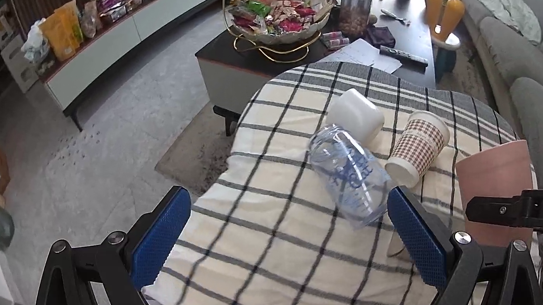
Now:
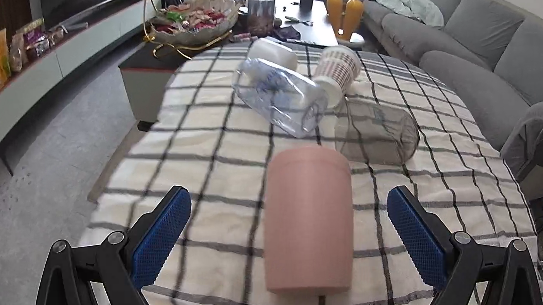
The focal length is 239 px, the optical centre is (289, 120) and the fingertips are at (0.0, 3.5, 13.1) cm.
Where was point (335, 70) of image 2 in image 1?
[417, 150]
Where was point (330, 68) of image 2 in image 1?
[412, 148]
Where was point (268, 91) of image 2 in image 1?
[340, 181]
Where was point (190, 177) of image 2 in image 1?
[249, 247]
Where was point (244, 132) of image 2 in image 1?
[310, 207]
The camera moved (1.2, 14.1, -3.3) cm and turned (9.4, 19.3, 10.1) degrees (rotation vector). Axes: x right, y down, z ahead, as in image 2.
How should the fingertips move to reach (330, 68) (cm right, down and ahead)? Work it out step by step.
In image 1: (412, 148)
Lens distortion: significant, but it mostly cancels in the depth
With the camera's turn undone = (412, 148) rotated by (-9.4, -19.3, -10.1) degrees = (330, 170)
Disparity in y = 170 - 68 = 102 px
Pixels from centre = 170 - 120 = 50 px
Depth = (focal length * move down - pixels from centre * move ahead) / disparity = (239 * 14.1 - 50 * (-3.3)) / 102 = (3369.9 - (-165)) / 102 = 3534.9 / 102 = 34.7 cm
Right of the camera: about 6.2 cm
Down from the camera: about -7.8 cm
Offset = (right, down, depth) - fingertips = (6.2, -7.8, 34.7) - (0.0, 3.5, 13.1) = (6.2, -11.3, 21.6) cm
Between the fingers? no
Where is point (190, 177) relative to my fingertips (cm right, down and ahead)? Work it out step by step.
In image 1: (249, 247)
Lens distortion: too large to triangulate
Estimated depth: about 23.3 cm
Right of the camera: about -10.4 cm
Down from the camera: about 6.0 cm
Offset = (right, down, depth) - fingertips = (-10.4, 6.0, 23.3) - (0.0, 3.5, 13.1) = (-10.4, 2.5, 10.2) cm
Between the fingers? no
